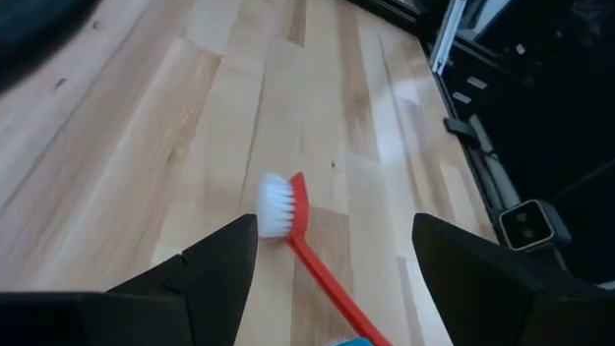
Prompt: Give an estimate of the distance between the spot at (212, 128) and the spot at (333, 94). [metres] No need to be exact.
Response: approx. 0.16 metres

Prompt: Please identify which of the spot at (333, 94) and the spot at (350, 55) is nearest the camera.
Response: the spot at (333, 94)

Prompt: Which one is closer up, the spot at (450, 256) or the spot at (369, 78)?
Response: the spot at (450, 256)

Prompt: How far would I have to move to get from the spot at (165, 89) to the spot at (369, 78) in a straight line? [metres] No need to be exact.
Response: approx. 0.26 metres

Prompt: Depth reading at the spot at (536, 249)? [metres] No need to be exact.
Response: approx. 0.29 metres

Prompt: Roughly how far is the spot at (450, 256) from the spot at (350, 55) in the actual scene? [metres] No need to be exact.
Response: approx. 0.40 metres

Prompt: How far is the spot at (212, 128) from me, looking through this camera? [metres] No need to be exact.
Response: approx. 0.25 metres

